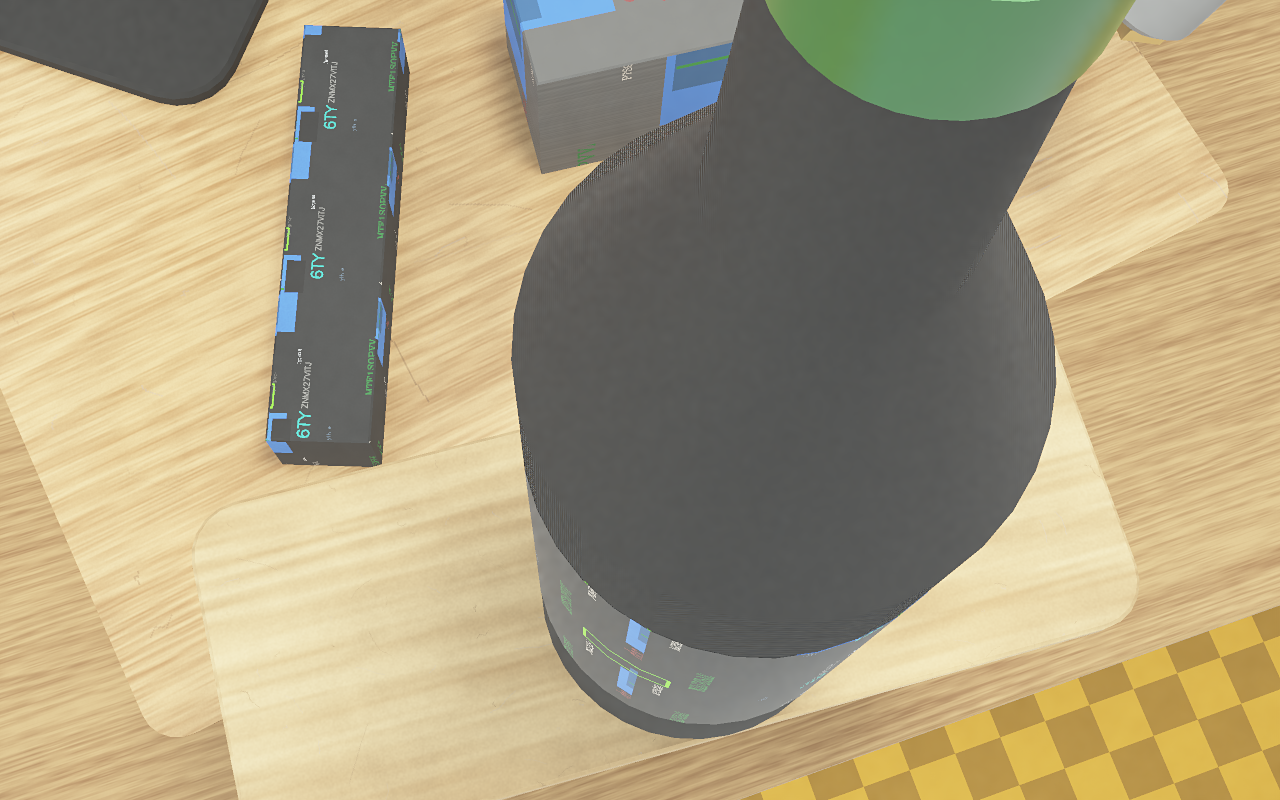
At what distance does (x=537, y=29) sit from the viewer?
0.616 meters

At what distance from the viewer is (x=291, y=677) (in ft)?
1.262

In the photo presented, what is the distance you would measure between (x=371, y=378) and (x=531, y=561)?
0.240 m

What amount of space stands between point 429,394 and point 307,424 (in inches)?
2.49

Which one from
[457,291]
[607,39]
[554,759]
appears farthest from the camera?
[457,291]

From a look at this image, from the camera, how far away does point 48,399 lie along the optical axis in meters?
0.650

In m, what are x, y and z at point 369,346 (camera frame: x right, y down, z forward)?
(-0.107, -0.021, 0.621)

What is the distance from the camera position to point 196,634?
0.624 m

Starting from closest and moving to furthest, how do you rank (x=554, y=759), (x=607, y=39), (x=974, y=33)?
(x=974, y=33) < (x=554, y=759) < (x=607, y=39)

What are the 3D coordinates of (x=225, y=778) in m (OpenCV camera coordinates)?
(-0.161, 0.147, 0.609)

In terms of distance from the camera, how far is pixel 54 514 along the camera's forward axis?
636 millimetres

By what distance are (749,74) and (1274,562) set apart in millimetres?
583

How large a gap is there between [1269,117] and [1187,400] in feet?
0.474

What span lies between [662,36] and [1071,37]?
20.53 inches

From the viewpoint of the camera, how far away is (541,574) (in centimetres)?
31.5

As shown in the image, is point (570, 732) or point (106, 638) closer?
point (570, 732)

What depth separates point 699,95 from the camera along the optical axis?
65.5cm

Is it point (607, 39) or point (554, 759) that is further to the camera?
point (607, 39)

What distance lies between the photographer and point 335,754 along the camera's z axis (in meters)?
0.380

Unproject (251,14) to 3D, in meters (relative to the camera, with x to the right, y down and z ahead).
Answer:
(-0.173, -0.171, 0.695)

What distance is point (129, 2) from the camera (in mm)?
694

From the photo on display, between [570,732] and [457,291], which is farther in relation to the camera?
[457,291]

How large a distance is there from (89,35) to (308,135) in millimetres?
124
